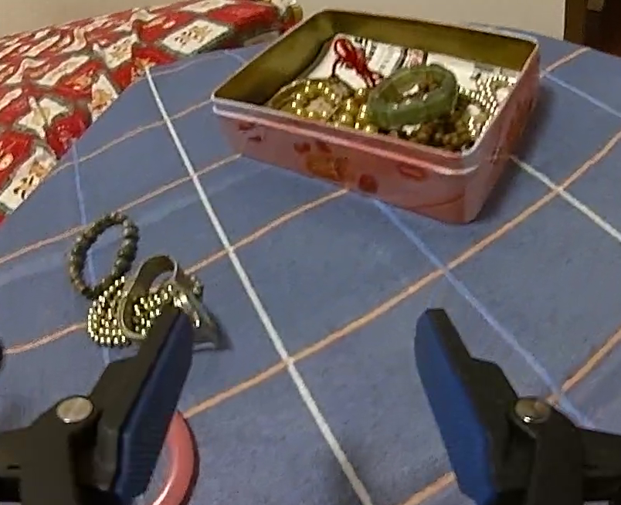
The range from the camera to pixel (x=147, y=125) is 15.5 inches.
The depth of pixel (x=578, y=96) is 11.7 inches.
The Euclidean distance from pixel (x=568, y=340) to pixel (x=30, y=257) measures 13.6 inches.
